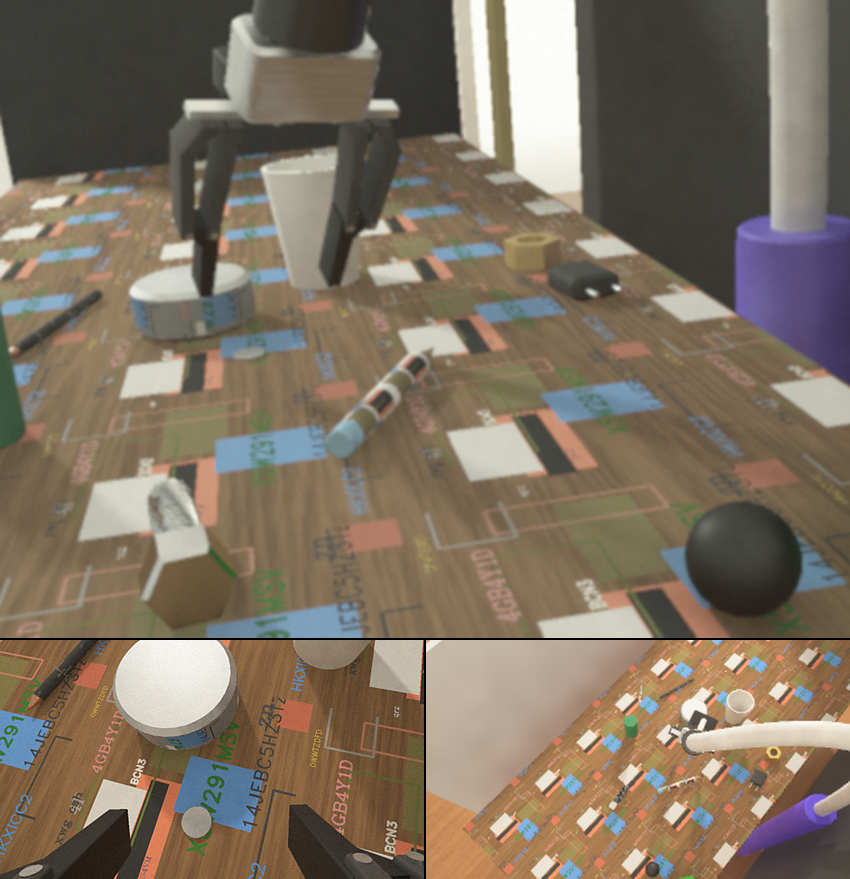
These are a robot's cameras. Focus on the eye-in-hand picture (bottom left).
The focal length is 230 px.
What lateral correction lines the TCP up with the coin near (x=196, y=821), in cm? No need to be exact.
1 centimeter to the left
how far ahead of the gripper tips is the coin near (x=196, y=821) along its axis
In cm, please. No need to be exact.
5 centimeters
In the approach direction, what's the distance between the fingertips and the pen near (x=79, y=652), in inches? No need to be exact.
5 inches
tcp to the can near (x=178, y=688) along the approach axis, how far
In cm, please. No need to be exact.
5 centimeters
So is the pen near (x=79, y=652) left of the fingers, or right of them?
Left
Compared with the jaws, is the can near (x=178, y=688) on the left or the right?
Left
